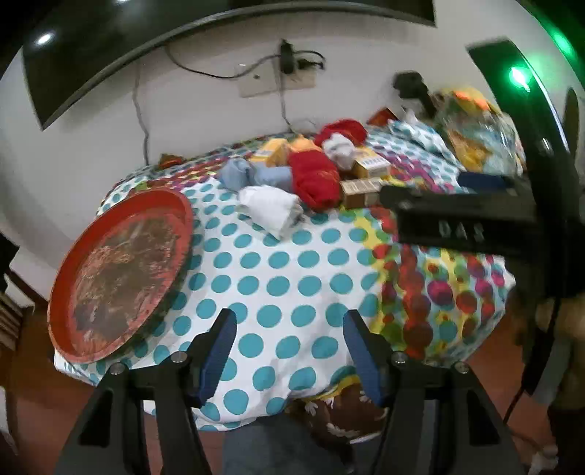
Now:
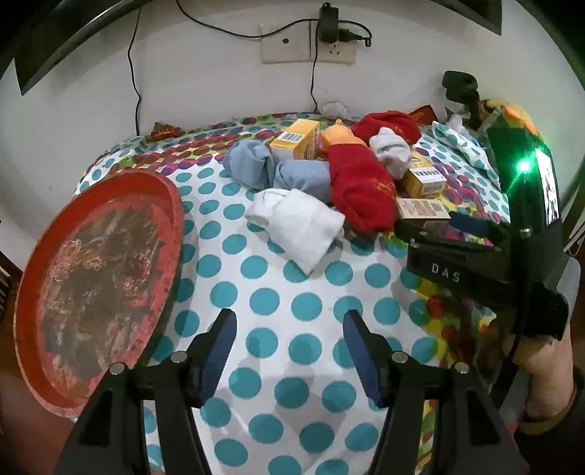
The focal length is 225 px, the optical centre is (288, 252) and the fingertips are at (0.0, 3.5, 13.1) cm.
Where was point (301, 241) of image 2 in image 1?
[268, 215]
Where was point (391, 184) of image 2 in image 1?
[333, 172]
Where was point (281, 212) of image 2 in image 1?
[255, 200]
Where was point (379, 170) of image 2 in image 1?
[325, 164]
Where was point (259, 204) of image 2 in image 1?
[241, 198]
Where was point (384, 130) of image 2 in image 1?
[334, 136]
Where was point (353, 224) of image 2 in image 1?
[308, 203]
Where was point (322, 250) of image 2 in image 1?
[283, 218]
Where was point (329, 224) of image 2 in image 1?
[286, 201]
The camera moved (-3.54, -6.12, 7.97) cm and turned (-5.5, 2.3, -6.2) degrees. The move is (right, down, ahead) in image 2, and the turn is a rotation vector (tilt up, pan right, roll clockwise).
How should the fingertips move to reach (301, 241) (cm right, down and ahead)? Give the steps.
In image 1: (268, 215)
Lens distortion: small
With the camera's turn undone = (268, 215) rotated by (5.5, -2.3, 6.2) degrees = (264, 190)
Shift in y = 190 - 241 = -51 px
Pixels from centre = 190 - 252 = -62 px
Depth = (focal length · move down - pixels from centre · move ahead) / shift = (225 · (-6.12) - (-62) · 7.97) / (-51) = (-1377 - (-494.14)) / (-51) = -882.86 / (-51) = 17.3 cm
Right of the camera = (x - centre x) · depth / focal length = (301 - 288) · 17.3 / 225 = 1.0 cm
Down from the camera = (y - centre y) · depth / focal length = (241 - 252) · 17.3 / 225 = -0.8 cm
From the fingertips = (right, down, depth) - fingertips = (1.0, -0.8, 17.3) - (0.0, 3.5, 13.1) = (1.0, -4.3, 4.2) cm
Between the fingers? no
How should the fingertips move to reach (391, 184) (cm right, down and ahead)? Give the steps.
In image 1: (333, 172)
Lens distortion: too large to triangulate
Depth by eye ≈ 19.0 cm
Right of the camera ≈ 9.6 cm
Down from the camera ≈ -6.4 cm
From the fingertips = (right, down, depth) - fingertips = (9.6, -6.4, 19.0) - (0.0, 3.5, 13.1) = (9.6, -9.9, 5.9) cm
Between the fingers? no
